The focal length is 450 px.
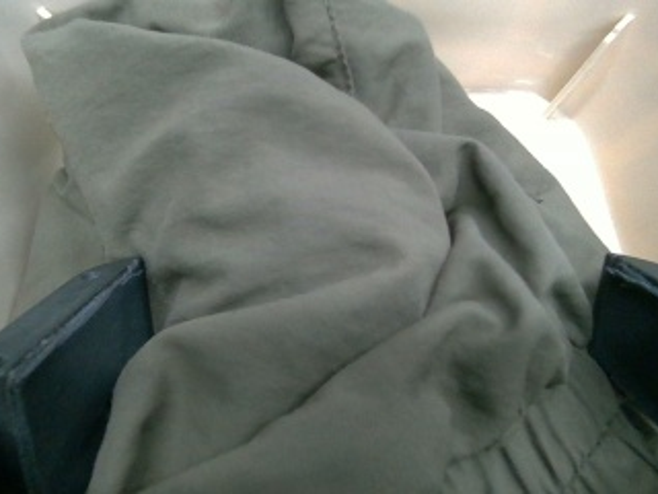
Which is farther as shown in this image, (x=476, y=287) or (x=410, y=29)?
(x=410, y=29)

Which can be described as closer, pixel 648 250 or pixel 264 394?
pixel 264 394

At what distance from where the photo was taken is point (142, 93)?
0.314 feet

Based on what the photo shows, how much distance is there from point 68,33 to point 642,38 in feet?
0.50

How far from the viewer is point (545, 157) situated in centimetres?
15.6

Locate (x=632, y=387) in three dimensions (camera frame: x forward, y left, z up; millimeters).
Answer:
(82, -56, -26)

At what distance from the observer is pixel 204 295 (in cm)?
8.5

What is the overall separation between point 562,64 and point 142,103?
5.22 inches

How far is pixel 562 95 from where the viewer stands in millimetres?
156

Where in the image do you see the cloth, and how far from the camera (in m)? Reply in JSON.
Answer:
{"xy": [330, 268], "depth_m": 0.083}

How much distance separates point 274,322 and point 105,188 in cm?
4.8

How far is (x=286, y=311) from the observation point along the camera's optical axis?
7.7 cm

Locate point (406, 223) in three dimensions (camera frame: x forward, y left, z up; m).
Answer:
(0.086, -0.015, 0.004)

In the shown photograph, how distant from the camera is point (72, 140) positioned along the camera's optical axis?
97 mm

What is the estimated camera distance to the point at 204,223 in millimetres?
86

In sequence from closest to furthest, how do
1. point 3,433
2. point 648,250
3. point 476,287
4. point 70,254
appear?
point 3,433 < point 476,287 < point 70,254 < point 648,250

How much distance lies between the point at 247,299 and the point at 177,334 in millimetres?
14

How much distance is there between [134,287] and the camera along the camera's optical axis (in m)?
0.08
